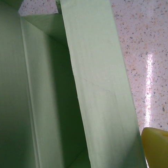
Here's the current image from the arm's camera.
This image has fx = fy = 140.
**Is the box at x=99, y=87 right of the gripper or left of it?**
The answer is right.

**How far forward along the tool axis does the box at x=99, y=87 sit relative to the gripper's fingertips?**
The box at x=99, y=87 is 8 millimetres ahead.

